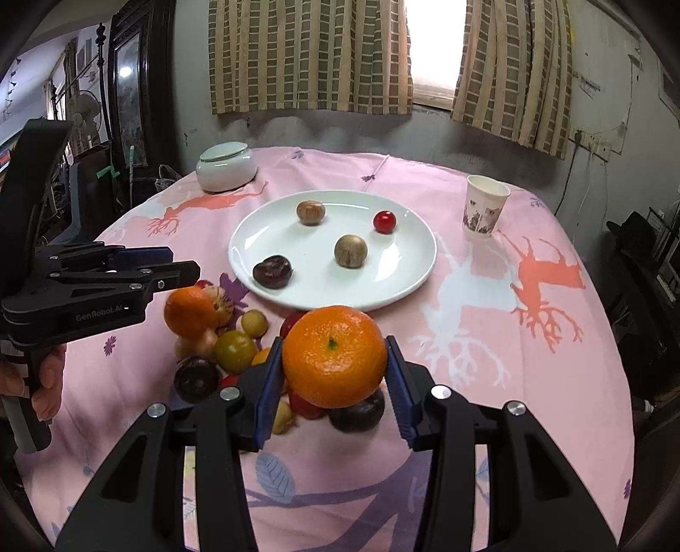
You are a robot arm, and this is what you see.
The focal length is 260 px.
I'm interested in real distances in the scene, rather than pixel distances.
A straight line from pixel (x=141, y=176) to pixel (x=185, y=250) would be one thousand three hundred ninety-six millimetres long.
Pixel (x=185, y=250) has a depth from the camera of three hundred forty-four millimetres.
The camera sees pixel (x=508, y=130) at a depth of six hundred twenty-seven millimetres.
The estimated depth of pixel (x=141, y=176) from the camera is one thousand one hundred seventy-eight millimetres.
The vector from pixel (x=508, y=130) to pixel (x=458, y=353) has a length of eight hundred twenty-six millimetres.
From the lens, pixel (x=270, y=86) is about eight hundred ninety-one millimetres away.
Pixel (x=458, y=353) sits two hundred twenty-two millimetres from the camera.
